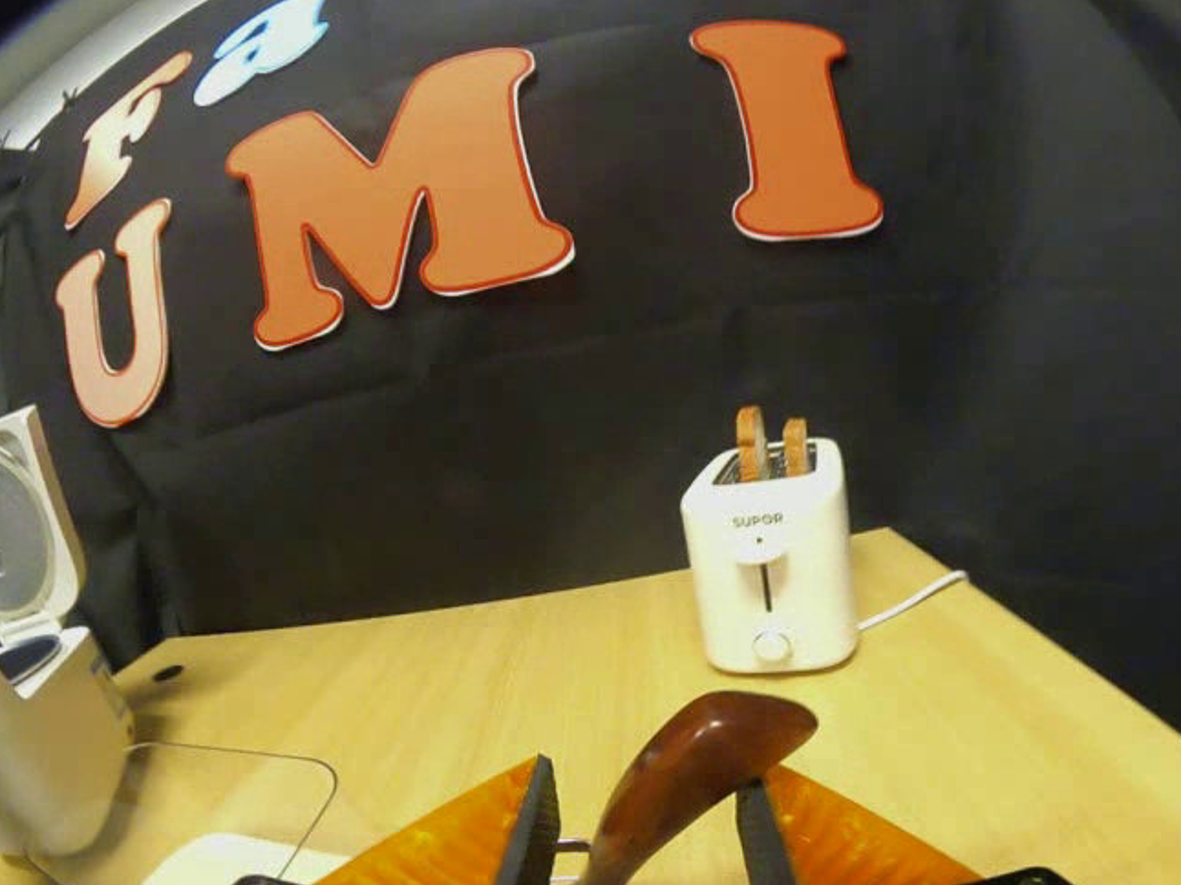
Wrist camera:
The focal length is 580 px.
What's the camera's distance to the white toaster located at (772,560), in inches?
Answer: I'd estimate 15.5 in.
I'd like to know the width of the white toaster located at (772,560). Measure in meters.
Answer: Something like 0.117 m.
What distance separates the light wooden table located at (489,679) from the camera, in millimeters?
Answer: 504 mm.
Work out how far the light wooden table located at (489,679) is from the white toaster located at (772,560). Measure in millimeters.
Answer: About 290 mm.
